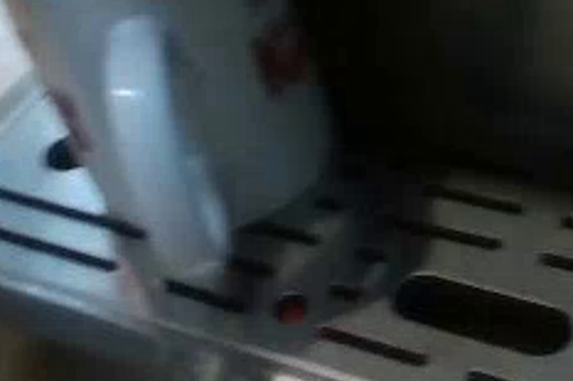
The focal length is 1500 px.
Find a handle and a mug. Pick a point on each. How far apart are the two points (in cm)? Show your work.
Handle: at (158, 165), depth: about 39.2 cm
Mug: at (148, 6), depth: about 40.0 cm
Difference across the image: about 4.3 cm
Depth difference = 40.0 - 39.2 = 0.8 cm
Total distance = sqrt(difference across the image^2 + depth difference^2) = sqrt(4.3^2 + 0.8^2) = 4.4 cm
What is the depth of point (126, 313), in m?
0.45
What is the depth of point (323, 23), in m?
0.49
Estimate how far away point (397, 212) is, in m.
0.46
